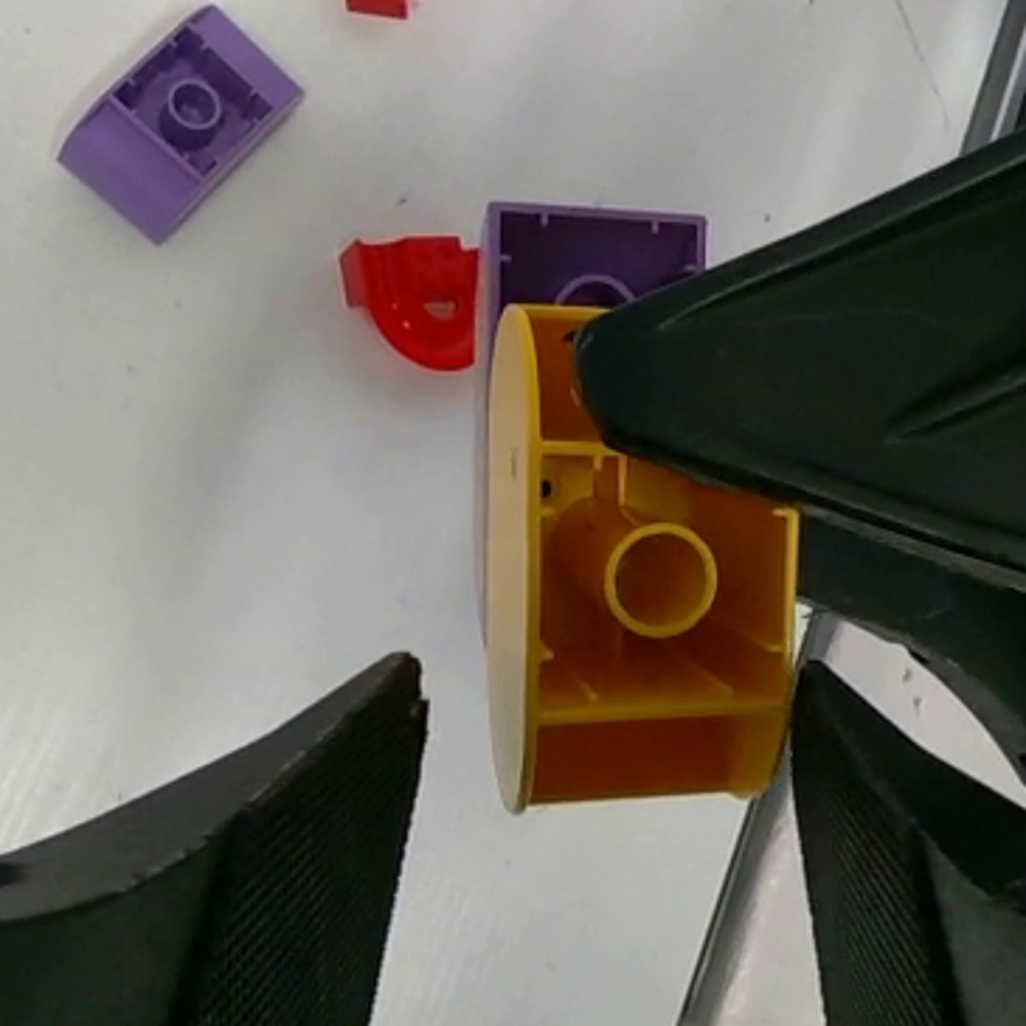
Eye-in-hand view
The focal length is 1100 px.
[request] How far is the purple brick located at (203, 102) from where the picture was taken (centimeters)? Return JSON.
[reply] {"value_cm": 29.5}
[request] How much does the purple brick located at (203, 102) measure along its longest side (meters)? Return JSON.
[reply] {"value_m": 0.058}
